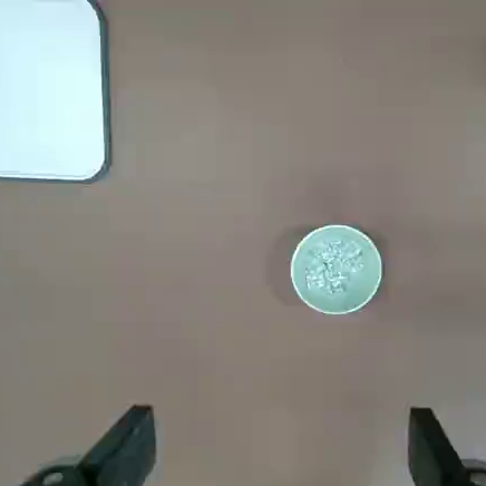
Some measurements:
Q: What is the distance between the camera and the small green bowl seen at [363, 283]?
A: 609 mm
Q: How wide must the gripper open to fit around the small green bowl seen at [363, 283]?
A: 123 mm
